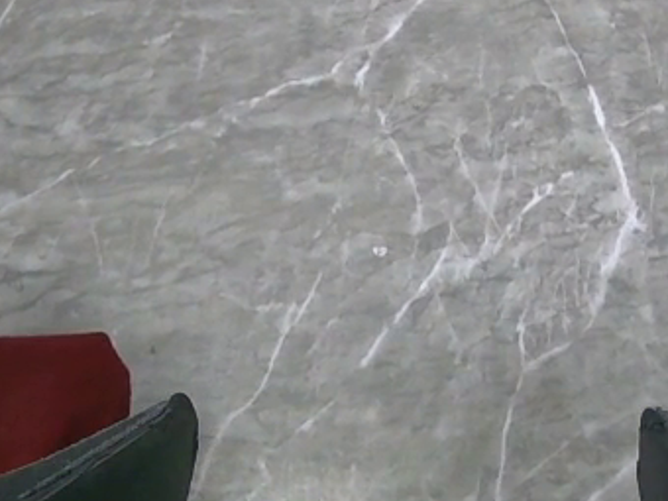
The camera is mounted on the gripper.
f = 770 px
### How far from the camera would you say the spot at (75, 366) is?
roughly 0.278 m

### Depth to the spot at (217, 228), please.
roughly 0.432 m

### How much distance separates the camera from the spot at (32, 446)?
roughly 0.257 m

### Tell me how far into the scene the spot at (42, 252) sits, measured from the camera.
roughly 0.430 m

### Depth to the spot at (278, 24), please.
roughly 0.498 m

### How far from the spot at (32, 446) is the spot at (217, 228)?
roughly 0.193 m

### What is the Euclidean distance between the spot at (431, 262) and the spot at (278, 24)?
roughly 0.186 m

### Estimate the camera's range to the spot at (431, 262).
roughly 0.417 m

